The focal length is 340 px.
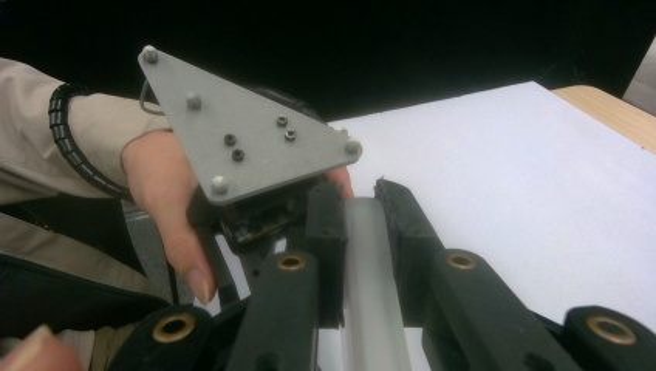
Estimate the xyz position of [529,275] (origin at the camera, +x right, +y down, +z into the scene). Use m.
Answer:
(0.167, 0.074, 0.277)

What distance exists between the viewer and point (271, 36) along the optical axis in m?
0.87

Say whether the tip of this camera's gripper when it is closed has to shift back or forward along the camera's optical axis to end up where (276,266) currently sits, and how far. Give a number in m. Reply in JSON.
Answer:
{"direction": "back", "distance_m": 0.042}

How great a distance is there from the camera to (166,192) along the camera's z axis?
178 mm

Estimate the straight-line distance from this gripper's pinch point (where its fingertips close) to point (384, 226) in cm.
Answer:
2.3

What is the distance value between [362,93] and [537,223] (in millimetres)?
813

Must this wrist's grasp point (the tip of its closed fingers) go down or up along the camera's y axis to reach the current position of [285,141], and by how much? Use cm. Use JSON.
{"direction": "up", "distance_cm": 2.4}

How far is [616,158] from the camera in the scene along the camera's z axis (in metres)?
0.37

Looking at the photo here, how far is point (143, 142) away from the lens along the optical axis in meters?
0.22

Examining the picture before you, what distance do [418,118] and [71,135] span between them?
40.3cm

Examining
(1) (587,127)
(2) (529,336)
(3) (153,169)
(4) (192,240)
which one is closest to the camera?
(2) (529,336)

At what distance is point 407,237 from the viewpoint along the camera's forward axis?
7.9 centimetres

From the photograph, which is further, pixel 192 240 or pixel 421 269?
pixel 192 240

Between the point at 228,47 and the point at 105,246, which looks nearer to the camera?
the point at 105,246

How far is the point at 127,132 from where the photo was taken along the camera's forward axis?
226 mm

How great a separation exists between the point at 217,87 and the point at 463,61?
1.22m

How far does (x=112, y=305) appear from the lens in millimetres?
363

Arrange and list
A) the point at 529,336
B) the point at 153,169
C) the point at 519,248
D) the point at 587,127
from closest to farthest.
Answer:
the point at 529,336 < the point at 153,169 < the point at 519,248 < the point at 587,127

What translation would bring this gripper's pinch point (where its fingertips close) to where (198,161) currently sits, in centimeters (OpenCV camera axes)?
(-5.5, -1.5, 0.8)

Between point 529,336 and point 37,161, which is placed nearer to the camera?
point 529,336

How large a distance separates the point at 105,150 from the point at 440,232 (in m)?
0.28

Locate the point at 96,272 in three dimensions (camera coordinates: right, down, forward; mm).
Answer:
(-256, 96, 369)

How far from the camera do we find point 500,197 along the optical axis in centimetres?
34.8

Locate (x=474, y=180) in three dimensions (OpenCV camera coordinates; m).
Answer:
(0.162, -0.007, 0.373)

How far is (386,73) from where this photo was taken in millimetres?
1058

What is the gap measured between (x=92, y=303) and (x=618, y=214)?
1.717 feet

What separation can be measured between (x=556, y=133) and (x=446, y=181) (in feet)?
0.54
